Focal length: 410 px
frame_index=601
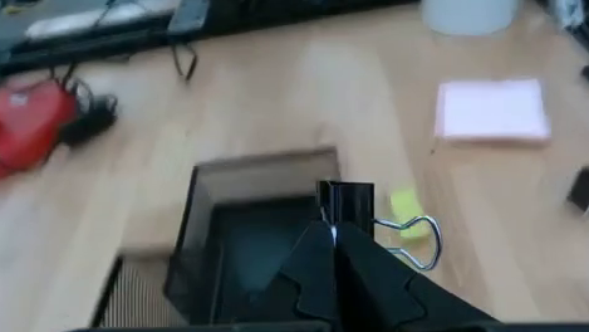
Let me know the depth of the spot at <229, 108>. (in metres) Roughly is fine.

0.41

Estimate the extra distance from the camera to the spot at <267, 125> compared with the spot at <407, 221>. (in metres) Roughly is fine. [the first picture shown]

0.11

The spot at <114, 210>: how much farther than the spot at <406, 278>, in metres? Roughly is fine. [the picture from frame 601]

0.27

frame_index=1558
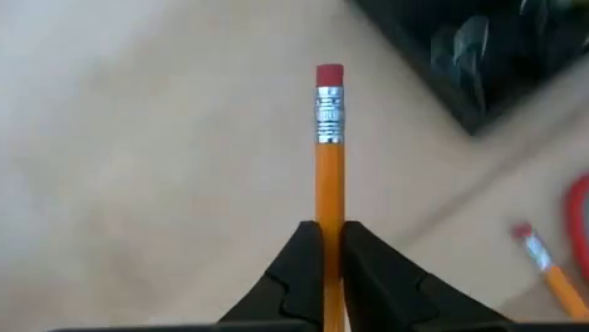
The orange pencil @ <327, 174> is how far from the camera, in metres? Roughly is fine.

0.10

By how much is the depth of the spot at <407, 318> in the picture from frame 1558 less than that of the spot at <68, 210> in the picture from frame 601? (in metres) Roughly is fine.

0.29

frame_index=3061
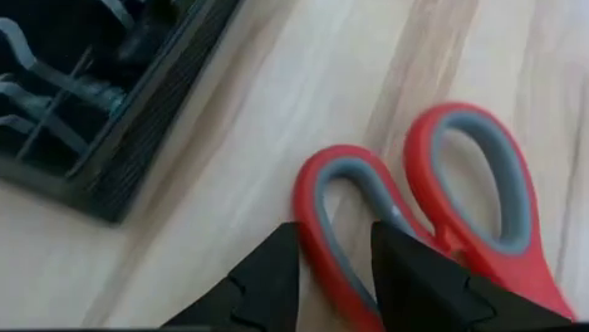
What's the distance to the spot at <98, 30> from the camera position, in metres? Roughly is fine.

0.10

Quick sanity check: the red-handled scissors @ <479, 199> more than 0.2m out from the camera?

No

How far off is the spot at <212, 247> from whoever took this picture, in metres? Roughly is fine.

0.09

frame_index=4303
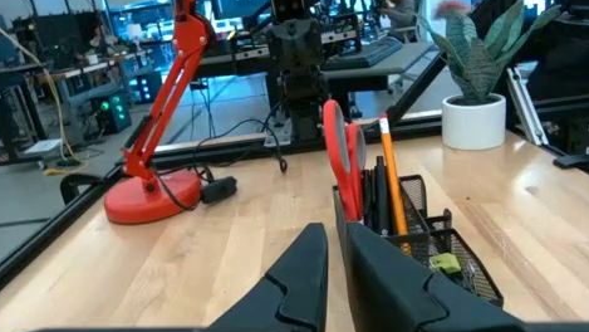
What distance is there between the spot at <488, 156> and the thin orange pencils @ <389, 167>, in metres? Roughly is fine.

0.37

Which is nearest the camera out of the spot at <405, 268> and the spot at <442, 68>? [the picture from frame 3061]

spot at <405, 268>

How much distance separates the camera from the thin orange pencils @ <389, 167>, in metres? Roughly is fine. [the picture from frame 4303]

0.32

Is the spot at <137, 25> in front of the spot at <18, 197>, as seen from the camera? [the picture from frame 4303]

No

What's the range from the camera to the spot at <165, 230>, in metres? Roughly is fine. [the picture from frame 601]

0.32

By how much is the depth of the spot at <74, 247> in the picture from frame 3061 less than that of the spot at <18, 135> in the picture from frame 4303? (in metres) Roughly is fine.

3.67

